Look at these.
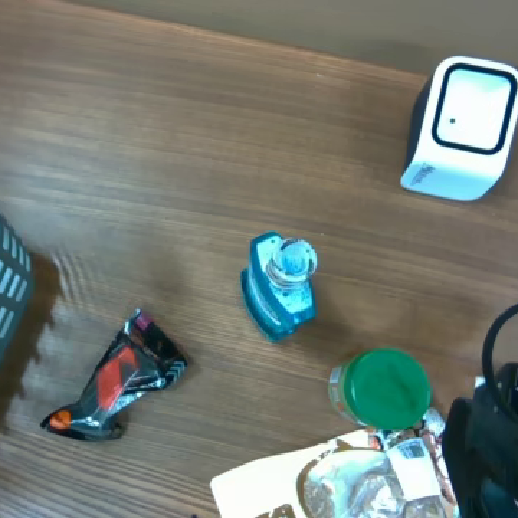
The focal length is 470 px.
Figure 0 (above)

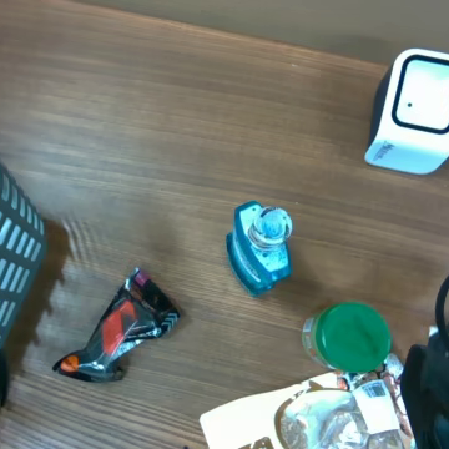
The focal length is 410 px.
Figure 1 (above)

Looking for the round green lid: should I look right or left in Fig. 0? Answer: right
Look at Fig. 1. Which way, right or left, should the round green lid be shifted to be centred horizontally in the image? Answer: left
